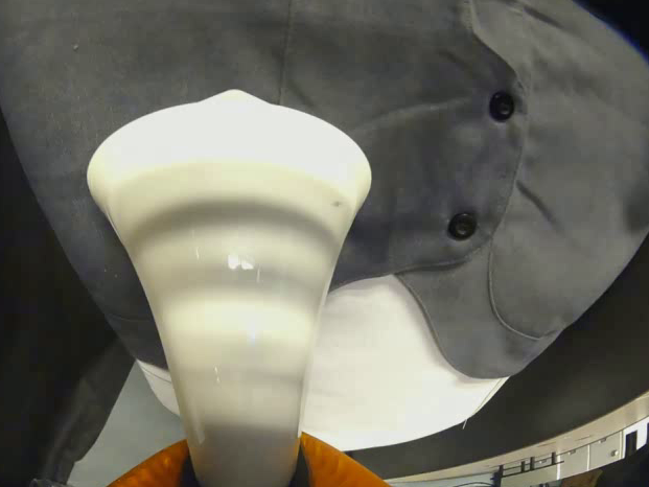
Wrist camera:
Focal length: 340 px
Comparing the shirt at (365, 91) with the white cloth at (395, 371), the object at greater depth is the white cloth.
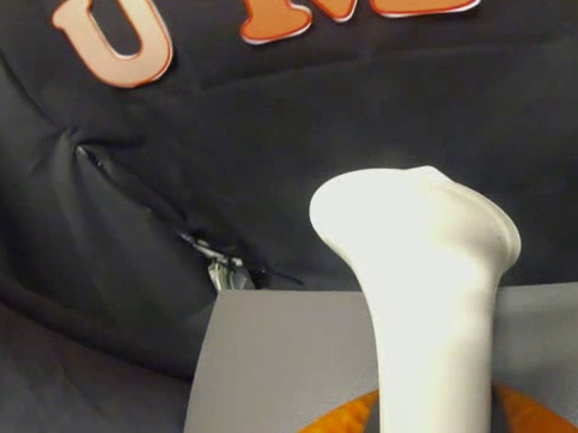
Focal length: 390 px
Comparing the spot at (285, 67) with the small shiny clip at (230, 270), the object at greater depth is the small shiny clip at (230, 270).
